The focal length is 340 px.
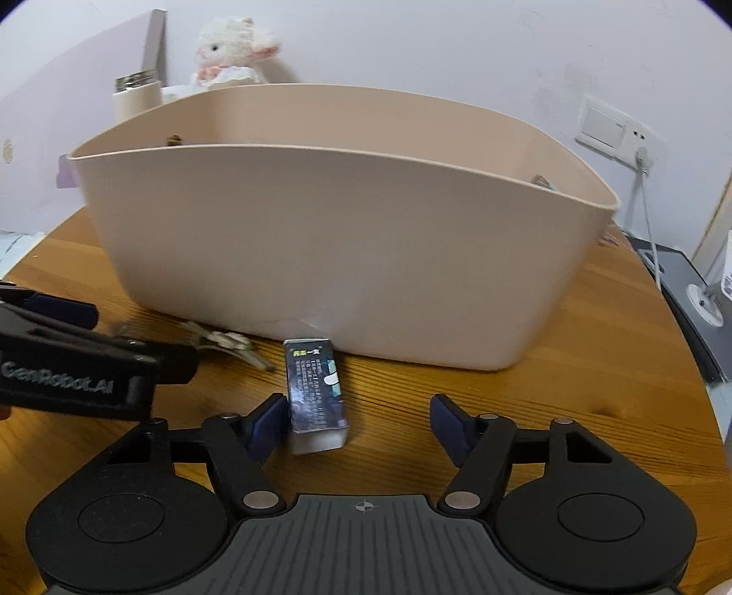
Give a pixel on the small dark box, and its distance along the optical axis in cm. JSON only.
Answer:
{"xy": [316, 396], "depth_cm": 14.1}

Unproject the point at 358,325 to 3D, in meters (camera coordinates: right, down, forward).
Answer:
(-0.003, 0.002, 0.160)

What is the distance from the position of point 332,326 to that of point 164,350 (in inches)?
3.13

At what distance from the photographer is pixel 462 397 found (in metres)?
0.18

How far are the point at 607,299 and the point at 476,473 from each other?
288 millimetres

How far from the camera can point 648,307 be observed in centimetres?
26.7

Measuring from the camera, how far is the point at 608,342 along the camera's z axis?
0.22 m

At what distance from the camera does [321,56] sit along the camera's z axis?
17.21 inches

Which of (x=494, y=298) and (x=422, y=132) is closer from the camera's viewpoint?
(x=494, y=298)

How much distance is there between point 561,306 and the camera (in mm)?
247

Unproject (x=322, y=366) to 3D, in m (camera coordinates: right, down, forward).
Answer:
(-0.020, 0.021, 0.156)

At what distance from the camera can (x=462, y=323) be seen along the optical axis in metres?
0.15

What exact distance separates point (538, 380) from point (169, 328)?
235 millimetres

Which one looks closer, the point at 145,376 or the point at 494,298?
the point at 145,376

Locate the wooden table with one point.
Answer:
[571, 412]

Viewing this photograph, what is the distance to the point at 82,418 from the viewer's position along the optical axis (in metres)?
0.14

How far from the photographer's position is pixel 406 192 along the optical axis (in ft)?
0.35

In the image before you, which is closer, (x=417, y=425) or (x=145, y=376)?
(x=145, y=376)

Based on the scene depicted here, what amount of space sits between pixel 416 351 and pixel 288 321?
0.214 feet
